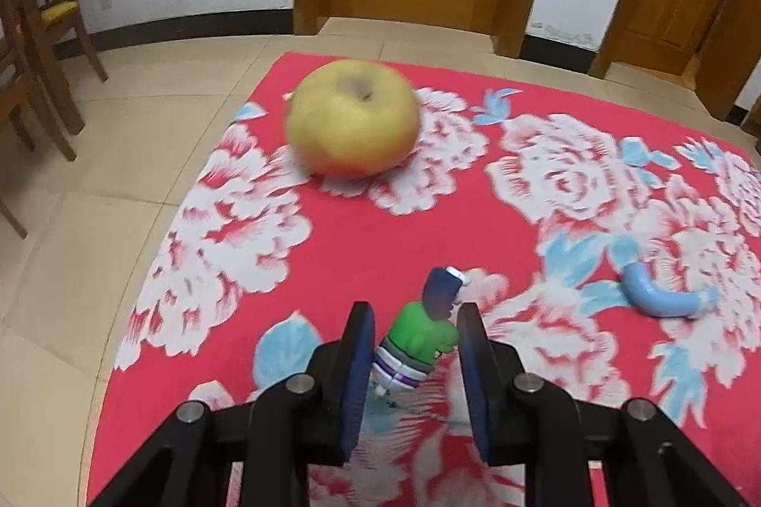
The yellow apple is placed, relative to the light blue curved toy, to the left in this shot.
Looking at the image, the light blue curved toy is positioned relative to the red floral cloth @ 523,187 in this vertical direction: down.
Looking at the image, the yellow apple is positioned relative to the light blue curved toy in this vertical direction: up.
